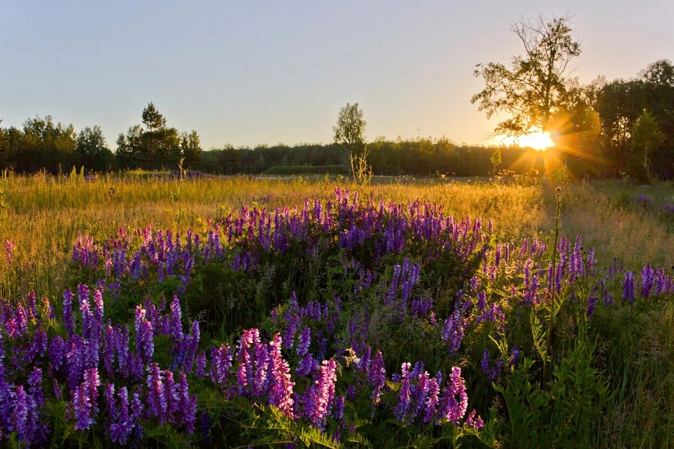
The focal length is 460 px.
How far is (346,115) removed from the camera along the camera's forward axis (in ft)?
206

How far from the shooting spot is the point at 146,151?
61264mm

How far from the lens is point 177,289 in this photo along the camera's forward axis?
341 centimetres

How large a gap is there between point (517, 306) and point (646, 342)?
0.81m

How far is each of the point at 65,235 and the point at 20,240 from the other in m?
0.70

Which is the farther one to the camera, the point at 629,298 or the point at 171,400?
the point at 629,298

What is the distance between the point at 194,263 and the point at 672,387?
11.3 ft

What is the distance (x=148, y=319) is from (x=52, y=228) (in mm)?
5633

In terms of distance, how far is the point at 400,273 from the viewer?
3.68 metres

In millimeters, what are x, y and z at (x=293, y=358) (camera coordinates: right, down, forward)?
(-238, 723, 2482)

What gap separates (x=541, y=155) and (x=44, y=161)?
6597 cm

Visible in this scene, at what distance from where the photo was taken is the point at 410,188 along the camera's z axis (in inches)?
549

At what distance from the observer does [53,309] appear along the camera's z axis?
10.2 feet

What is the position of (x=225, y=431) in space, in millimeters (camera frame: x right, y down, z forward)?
(-474, 882, 1956)

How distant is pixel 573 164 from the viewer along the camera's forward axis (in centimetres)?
4415

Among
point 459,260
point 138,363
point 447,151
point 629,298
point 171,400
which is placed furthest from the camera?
point 447,151

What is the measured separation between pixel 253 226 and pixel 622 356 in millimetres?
3476

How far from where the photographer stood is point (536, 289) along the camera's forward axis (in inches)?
132

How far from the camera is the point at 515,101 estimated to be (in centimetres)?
3551

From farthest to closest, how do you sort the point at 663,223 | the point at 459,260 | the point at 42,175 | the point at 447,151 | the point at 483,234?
1. the point at 447,151
2. the point at 42,175
3. the point at 663,223
4. the point at 483,234
5. the point at 459,260

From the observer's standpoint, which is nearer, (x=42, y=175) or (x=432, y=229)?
(x=432, y=229)

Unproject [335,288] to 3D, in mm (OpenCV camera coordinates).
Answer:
(-17, 573, 4126)

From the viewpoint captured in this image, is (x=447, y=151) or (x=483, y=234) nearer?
(x=483, y=234)
